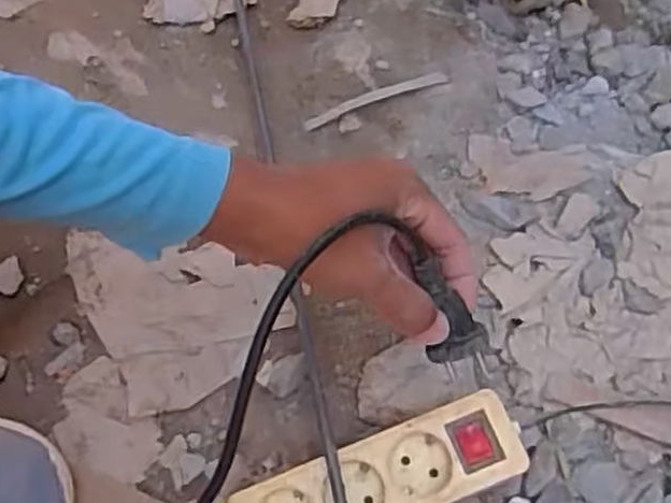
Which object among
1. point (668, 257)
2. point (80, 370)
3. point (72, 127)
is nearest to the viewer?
point (72, 127)

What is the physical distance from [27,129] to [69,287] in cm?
25.8

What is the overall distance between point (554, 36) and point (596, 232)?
0.201 m

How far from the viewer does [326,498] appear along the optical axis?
1.699 feet

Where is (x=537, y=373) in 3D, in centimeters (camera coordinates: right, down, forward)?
(14.1, 8.5, 60.0)

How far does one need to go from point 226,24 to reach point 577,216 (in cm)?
33.6

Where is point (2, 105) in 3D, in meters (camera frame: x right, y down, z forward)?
(-0.147, -0.065, 0.357)

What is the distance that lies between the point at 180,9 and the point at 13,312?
0.984 ft

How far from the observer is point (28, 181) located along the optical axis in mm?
367

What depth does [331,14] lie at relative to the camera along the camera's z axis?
73.5cm

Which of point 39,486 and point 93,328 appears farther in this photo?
point 93,328

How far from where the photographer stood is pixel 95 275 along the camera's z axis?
60.0cm

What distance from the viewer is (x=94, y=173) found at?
14.87 inches

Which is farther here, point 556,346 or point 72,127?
point 556,346

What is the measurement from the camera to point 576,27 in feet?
2.444

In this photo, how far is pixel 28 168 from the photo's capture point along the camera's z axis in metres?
0.365

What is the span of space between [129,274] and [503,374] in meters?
0.280

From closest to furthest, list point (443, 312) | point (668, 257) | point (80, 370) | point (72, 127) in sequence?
point (72, 127) → point (443, 312) → point (80, 370) → point (668, 257)

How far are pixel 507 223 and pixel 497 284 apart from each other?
0.181ft

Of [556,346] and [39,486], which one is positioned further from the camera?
[556,346]

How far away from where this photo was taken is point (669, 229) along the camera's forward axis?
65.3 cm

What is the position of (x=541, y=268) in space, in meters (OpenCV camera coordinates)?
(0.154, 0.011, 0.637)

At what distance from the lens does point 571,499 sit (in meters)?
0.566
